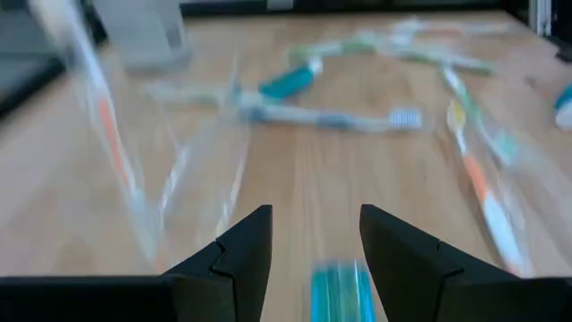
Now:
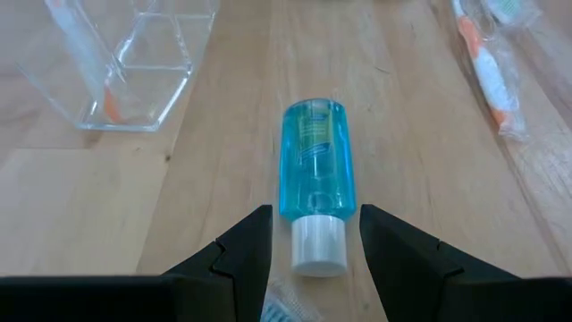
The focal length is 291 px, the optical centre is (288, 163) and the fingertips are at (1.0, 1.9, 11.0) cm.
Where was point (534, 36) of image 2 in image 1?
[535, 177]
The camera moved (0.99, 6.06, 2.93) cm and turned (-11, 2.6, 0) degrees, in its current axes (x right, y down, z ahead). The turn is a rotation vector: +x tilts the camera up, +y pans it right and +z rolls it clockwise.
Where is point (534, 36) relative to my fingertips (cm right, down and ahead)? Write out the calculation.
In image 1: (535, 177)
Lens distortion: small
Corrected for the turn = (535, 177) rotated by (11, -2.6, 0) degrees = (515, 121)
Shift in y = 121 - 36 = 85 px
Pixels from centre = 121 - 163 = -42 px
Depth = (focal length · move down - pixels from centre · move ahead) / shift = (291 · 6.06 - (-42) · 2.93) / 85 = (1763.46 - (-123.06)) / 85 = 1886.52 / 85 = 22.2 cm
Right of the camera ≈ 19.0 cm
Down from the camera ≈ -9.8 cm
Offset = (right, down, depth) - fingertips = (19.0, -9.8, 22.2) - (1.0, 1.9, 11.0) = (18.0, -11.7, 11.2) cm
Between the fingers? no
